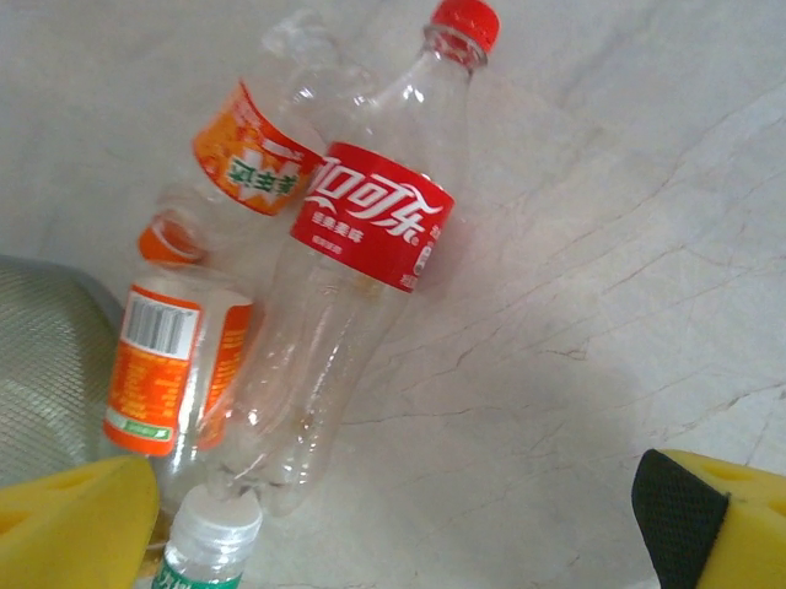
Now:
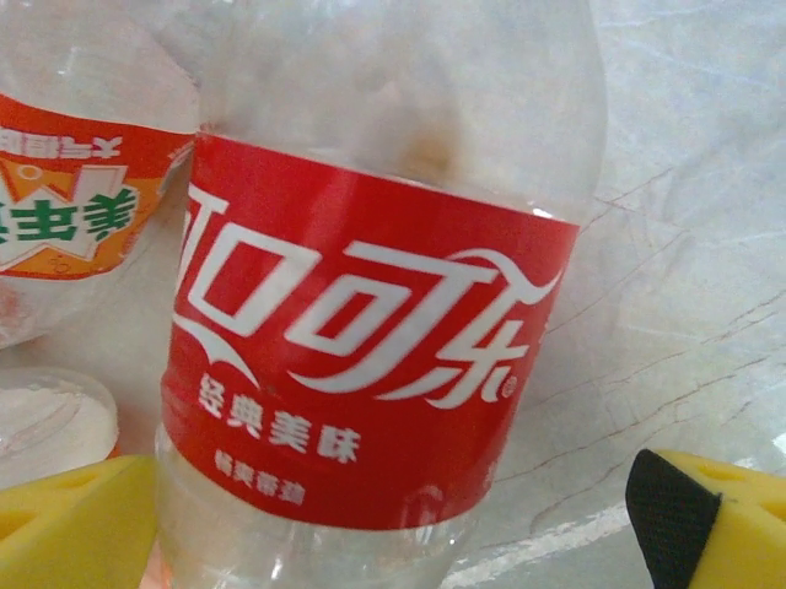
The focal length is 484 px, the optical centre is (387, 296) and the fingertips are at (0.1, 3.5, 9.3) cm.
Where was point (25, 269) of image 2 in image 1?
[248, 202]
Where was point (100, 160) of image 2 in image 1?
[293, 160]
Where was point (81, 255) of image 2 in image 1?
[268, 202]
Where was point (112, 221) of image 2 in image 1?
[284, 189]
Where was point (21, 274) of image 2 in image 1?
[246, 204]
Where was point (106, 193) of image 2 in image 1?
[289, 175]
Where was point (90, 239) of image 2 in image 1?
[274, 195]
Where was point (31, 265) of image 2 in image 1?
[251, 201]
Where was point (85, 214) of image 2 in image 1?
[278, 182]
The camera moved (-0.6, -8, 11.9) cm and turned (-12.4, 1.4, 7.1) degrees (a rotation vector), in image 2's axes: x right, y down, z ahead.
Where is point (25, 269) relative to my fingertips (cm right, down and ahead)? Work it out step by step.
Match in image 1: (248, 202)
Lens distortion: small
With the camera's turn undone = (248, 202) rotated by (12.4, -1.4, -7.1) degrees = (207, 106)
Parallax in x = 207 - 25 = 182 px
Pixels from centre = 207 - 387 = -180 px
Depth = (focal length * move right - pixels from centre * move ahead) / parallax = (484 * (-0.6) - (-180) * 11.9) / 182 = (-290.4 - (-2142)) / 182 = 1851.6 / 182 = 10.2 cm
Right of the camera = (x - centre x) * depth / focal length = (25 - 387) * 10.2 / 484 = -7.6 cm
Down from the camera = (y - centre y) * depth / focal length = (269 - 296) * 10.2 / 484 = -0.6 cm
From the fingertips = (right, down, depth) - fingertips = (-7.6, -0.6, 10.2) - (0.1, 3.5, 9.3) = (-7.7, -4.1, 0.9) cm
Between the fingers? no
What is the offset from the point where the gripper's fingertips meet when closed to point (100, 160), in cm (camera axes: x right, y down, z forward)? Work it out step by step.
Match in image 1: (293, 160)
Lens distortion: small
With the camera's turn undone = (293, 160) rotated by (12.4, -1.4, -7.1) degrees = (247, 52)
Parallax in x = 247 - 100 = 147 px
Pixels from centre = 247 - 387 = -140 px
Depth = (focal length * move right - pixels from centre * move ahead) / parallax = (484 * (-0.6) - (-140) * 11.9) / 147 = (-290.4 - (-1666)) / 147 = 1375.6 / 147 = 9.4 cm
Right of the camera = (x - centre x) * depth / focal length = (100 - 387) * 9.4 / 484 = -5.6 cm
Down from the camera = (y - centre y) * depth / focal length = (160 - 296) * 9.4 / 484 = -2.6 cm
From the fingertips = (right, down, depth) - fingertips = (-5.6, -2.6, 9.4) - (0.1, 3.5, 9.3) = (-5.7, -6.1, 0.1) cm
Between the fingers? no
